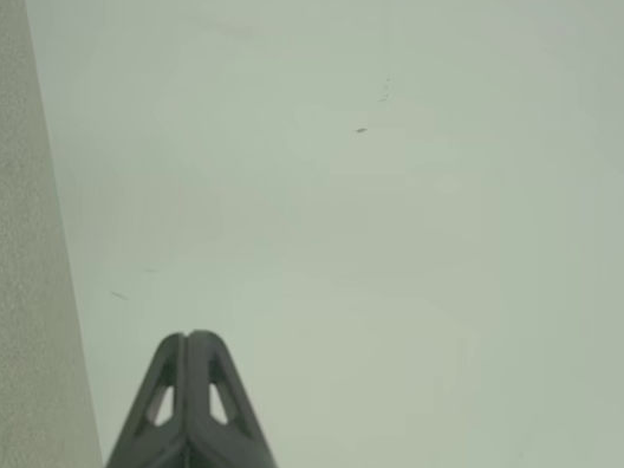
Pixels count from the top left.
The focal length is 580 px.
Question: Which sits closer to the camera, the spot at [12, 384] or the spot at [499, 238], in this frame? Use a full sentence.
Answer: Comparing the spot at [12, 384] with the spot at [499, 238], the nearer to the camera is the spot at [12, 384].

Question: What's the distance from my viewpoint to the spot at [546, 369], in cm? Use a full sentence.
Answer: In camera coordinates, the spot at [546, 369] has a depth of 61.3 centimetres.

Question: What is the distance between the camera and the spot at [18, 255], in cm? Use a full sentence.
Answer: Relative to the camera, the spot at [18, 255] sits at a depth of 30.6 centimetres.

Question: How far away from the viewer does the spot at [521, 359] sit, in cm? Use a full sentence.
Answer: As far as I can tell, the spot at [521, 359] is 60.7 centimetres from the camera.

